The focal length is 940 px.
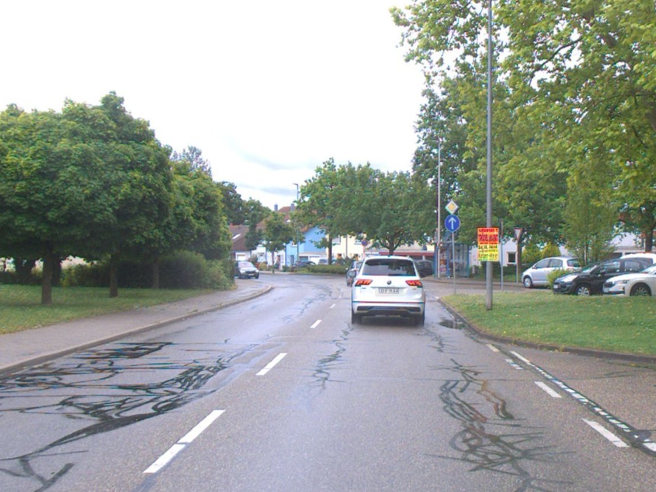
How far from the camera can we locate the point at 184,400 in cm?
1107

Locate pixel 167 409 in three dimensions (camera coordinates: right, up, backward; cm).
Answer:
(-173, -169, -1043)

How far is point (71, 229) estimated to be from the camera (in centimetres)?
2605

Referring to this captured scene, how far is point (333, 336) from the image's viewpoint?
1935 centimetres

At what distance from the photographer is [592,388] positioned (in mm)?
11782

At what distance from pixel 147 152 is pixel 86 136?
68.2 inches

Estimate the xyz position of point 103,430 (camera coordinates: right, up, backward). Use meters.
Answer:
(-2.14, -1.68, -9.24)

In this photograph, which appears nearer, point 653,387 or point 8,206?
point 653,387

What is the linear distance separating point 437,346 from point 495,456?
9.99 metres

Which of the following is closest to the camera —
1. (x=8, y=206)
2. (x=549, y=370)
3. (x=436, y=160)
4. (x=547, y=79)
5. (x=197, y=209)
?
(x=549, y=370)

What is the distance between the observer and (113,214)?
26.0 meters

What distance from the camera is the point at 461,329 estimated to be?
22143 mm

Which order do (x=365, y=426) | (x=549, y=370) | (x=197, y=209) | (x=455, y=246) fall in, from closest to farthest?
1. (x=365, y=426)
2. (x=549, y=370)
3. (x=197, y=209)
4. (x=455, y=246)

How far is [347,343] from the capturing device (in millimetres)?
18017

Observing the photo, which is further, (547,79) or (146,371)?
(547,79)

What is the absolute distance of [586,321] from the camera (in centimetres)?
1967

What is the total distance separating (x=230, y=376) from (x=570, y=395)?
15.2ft

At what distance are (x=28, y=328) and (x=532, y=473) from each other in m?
15.7

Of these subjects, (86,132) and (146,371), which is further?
(86,132)

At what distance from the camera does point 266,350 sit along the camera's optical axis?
1656 centimetres

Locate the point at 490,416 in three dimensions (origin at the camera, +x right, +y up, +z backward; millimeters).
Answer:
(1709, -1708, -9796)

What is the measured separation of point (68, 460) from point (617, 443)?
472 cm

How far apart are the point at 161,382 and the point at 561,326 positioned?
946 centimetres
